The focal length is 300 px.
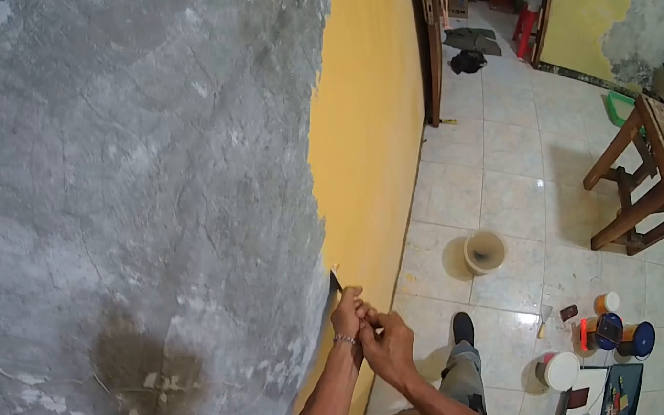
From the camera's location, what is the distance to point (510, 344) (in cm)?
115.2

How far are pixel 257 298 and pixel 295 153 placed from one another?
18.9 cm

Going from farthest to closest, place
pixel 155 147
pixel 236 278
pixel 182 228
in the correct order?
pixel 236 278, pixel 182 228, pixel 155 147

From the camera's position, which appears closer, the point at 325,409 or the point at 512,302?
the point at 325,409

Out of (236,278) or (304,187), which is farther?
(304,187)

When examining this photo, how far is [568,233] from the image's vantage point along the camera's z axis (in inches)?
50.94

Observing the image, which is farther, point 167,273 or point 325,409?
point 325,409

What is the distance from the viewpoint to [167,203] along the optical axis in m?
0.202

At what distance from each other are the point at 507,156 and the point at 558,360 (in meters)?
1.226

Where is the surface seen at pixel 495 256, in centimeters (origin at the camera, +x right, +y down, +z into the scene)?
(77.8, 21.9, 123.0)

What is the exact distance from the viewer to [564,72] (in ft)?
5.827

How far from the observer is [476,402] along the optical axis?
1.669ft

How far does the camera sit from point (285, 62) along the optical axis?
32.7 cm

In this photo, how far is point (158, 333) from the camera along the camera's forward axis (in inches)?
7.55

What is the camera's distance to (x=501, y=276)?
1304 mm

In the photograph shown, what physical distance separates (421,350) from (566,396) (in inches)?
33.51

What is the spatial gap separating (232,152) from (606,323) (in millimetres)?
1579

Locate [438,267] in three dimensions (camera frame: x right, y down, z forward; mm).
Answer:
(553, 307, 1434)

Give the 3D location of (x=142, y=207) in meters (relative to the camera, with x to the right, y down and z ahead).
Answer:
(-0.136, -0.004, 0.180)

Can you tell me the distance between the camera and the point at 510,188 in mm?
1513

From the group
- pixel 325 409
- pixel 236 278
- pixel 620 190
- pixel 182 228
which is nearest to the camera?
pixel 182 228

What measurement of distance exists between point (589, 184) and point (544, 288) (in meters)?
0.771

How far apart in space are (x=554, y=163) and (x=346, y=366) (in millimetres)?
1867
